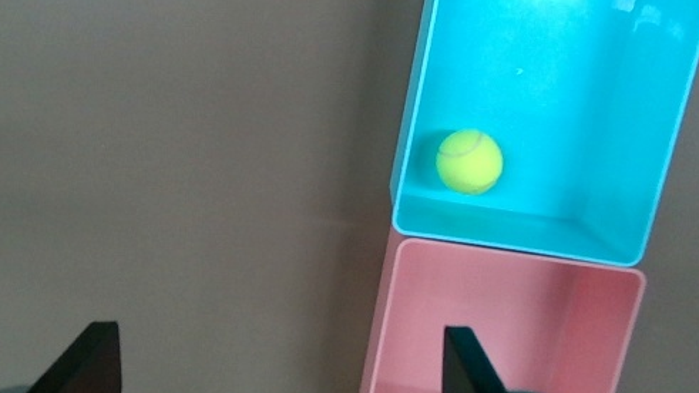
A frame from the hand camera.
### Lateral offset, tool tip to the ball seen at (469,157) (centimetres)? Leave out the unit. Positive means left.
-15.8

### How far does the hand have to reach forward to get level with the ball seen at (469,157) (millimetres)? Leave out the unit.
378

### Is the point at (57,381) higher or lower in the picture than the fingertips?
lower

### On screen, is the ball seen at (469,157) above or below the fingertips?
above

